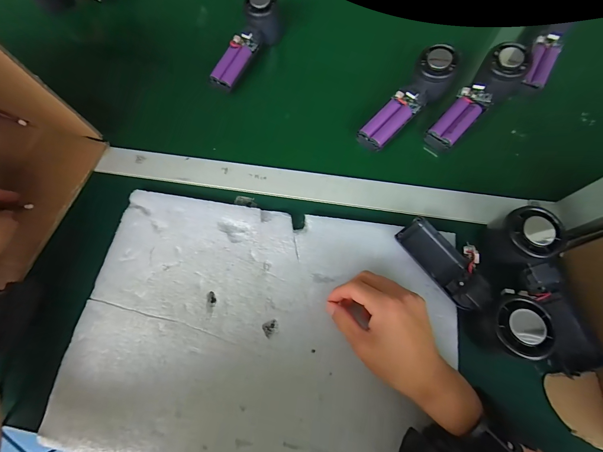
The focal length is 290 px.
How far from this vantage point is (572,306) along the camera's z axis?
0.982 feet

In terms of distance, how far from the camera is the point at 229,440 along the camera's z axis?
27.5 cm

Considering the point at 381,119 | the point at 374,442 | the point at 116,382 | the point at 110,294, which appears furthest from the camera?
the point at 381,119

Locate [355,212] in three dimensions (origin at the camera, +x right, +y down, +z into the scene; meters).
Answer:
(0.066, -0.016, 0.351)

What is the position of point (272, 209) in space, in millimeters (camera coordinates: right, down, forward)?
(-36, -21, 362)

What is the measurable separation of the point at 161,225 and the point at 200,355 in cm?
16.1

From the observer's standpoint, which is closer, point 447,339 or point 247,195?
point 447,339

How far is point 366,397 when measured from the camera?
0.280 meters

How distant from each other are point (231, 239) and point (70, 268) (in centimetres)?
19.4

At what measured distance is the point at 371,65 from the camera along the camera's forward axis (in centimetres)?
40.3

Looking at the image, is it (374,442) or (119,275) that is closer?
(374,442)

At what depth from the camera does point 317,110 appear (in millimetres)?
421

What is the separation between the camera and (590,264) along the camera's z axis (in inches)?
11.31

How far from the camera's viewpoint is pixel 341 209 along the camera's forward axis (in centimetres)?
35.5

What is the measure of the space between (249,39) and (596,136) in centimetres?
50.3

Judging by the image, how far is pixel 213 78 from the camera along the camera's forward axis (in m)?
0.428

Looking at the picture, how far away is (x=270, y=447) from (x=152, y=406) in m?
0.125

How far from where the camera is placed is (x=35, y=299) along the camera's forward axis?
33.2cm

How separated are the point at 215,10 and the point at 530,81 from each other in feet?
1.698

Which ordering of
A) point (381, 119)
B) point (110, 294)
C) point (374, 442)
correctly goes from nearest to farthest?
point (374, 442), point (110, 294), point (381, 119)

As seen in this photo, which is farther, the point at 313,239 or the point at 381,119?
the point at 381,119

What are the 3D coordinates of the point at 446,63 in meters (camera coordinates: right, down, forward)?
(0.187, -0.210, 0.369)

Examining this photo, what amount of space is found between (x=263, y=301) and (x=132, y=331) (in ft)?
0.477
